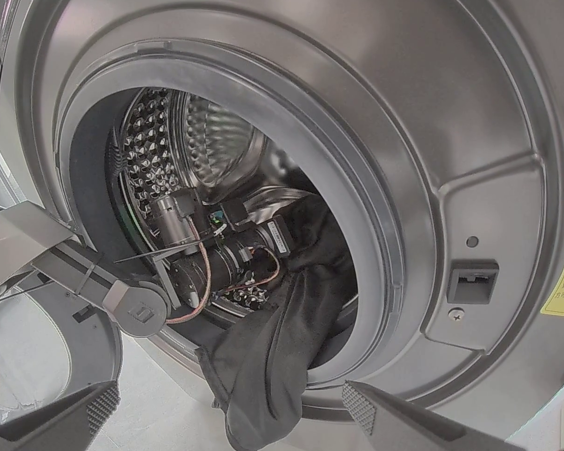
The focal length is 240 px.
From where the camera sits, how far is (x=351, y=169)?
0.094 m

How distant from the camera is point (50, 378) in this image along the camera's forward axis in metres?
0.217

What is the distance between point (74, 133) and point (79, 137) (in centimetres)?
1.4

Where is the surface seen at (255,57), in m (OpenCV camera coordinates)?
(-0.007, -0.066, 0.085)

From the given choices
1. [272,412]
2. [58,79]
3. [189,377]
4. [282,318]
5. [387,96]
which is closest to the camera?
[387,96]

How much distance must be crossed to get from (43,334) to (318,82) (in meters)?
0.423

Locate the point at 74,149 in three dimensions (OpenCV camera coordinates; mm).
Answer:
(-164, -70, 149)

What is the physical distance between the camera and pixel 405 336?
0.422 feet

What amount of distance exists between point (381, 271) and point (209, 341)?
0.254 m

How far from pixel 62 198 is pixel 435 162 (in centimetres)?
33.2

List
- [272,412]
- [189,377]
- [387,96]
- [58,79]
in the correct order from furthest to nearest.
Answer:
[189,377], [272,412], [58,79], [387,96]

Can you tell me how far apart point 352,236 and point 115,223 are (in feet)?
0.938

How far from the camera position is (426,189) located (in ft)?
0.298

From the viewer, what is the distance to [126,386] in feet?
1.844

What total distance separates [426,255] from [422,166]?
0.039 m

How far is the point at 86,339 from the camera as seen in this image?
24.9 cm

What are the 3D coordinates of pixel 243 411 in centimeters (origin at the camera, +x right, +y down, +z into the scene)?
(-3.2, 19.6, 20.8)

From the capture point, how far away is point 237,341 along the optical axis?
0.856 ft

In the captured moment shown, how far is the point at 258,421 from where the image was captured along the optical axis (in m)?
0.196

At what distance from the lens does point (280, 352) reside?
0.217 metres

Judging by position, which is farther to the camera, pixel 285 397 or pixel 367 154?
pixel 285 397

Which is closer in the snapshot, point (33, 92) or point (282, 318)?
point (33, 92)
